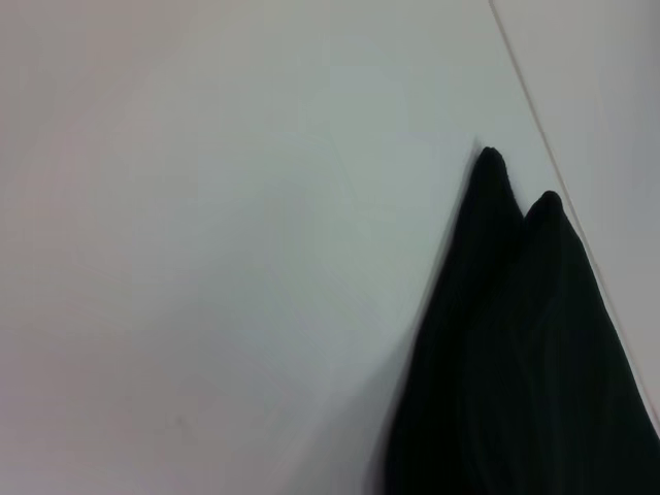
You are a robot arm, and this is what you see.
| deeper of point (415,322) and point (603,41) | point (603,41) |
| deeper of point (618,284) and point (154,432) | point (618,284) |
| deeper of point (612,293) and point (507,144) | point (612,293) |
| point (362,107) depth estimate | 0.215 m |
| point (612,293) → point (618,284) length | 0.019 m |
